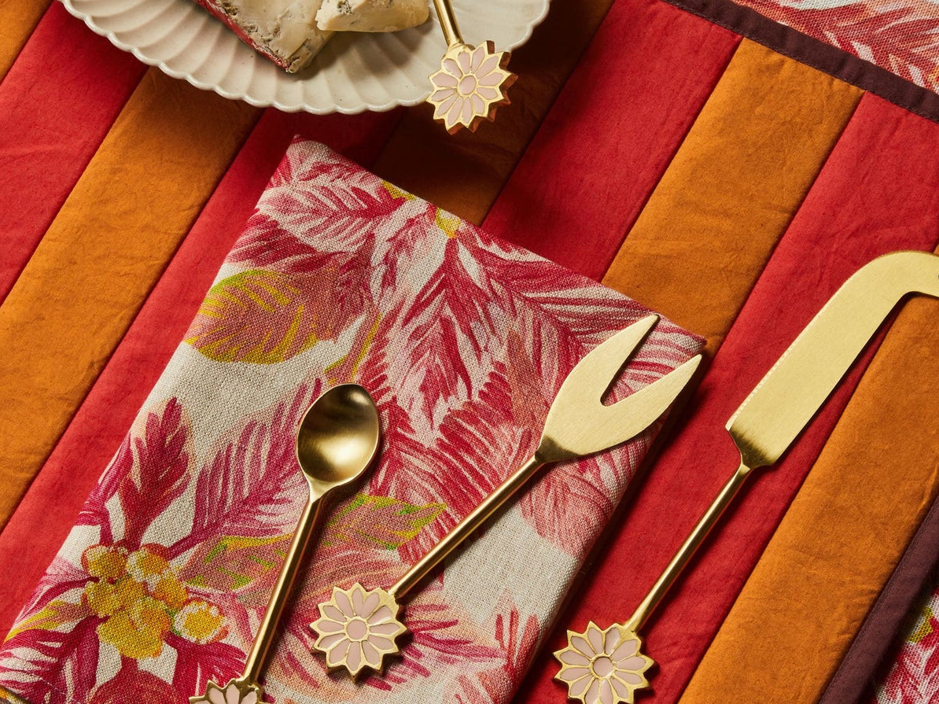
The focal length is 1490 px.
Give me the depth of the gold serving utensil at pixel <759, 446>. 51.7 centimeters
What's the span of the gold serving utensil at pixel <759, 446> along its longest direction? 19.5 centimeters
